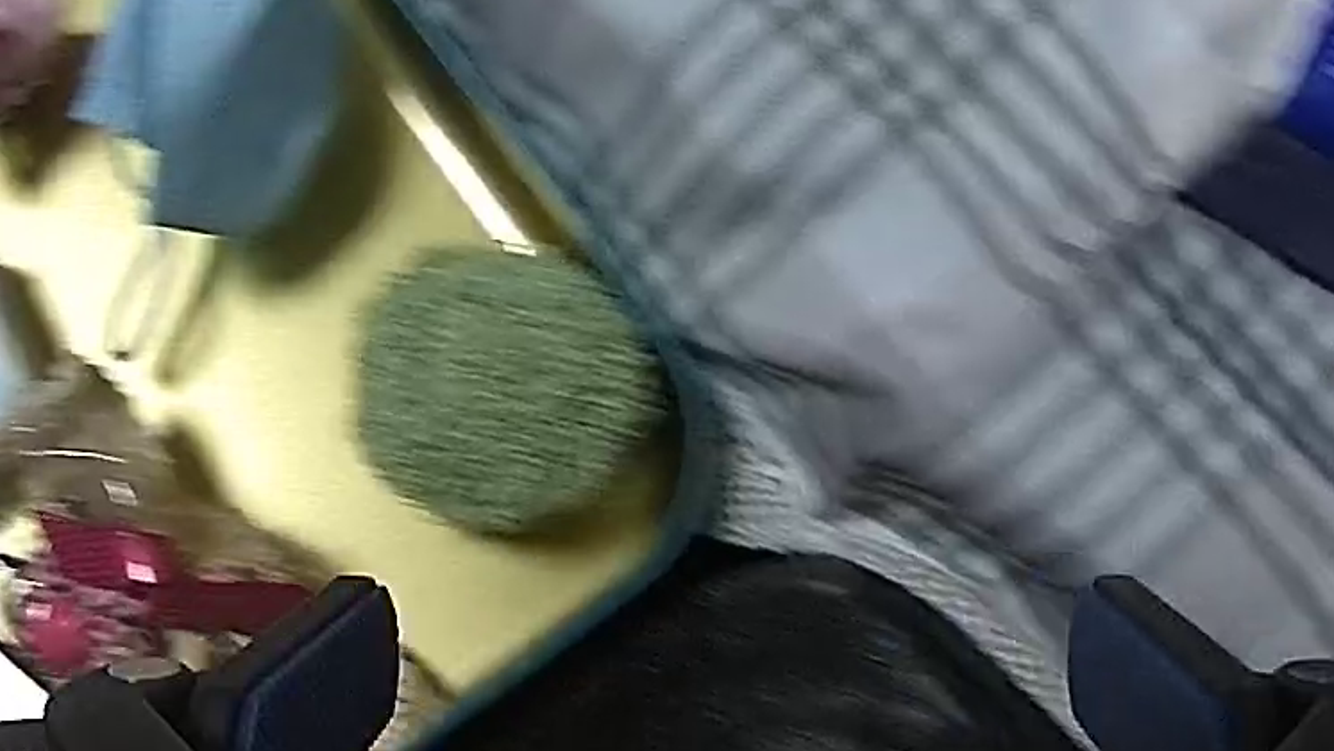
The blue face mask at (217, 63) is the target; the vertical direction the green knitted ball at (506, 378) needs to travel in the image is up.
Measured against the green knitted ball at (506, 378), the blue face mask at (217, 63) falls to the left in the image.
